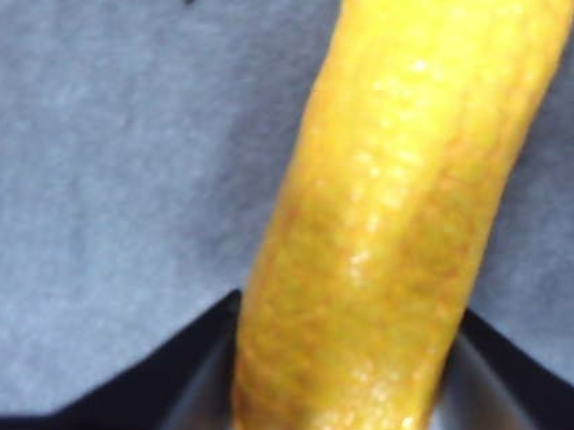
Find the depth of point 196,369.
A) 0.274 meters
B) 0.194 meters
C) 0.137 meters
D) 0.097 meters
D

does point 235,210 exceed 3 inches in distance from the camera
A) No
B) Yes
B

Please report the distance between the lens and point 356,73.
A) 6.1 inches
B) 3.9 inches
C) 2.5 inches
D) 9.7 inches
B

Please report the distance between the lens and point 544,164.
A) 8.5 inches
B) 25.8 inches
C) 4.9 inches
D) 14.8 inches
C

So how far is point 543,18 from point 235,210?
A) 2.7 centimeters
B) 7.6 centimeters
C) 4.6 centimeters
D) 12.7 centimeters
B

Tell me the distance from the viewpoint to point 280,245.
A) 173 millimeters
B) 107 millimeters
B

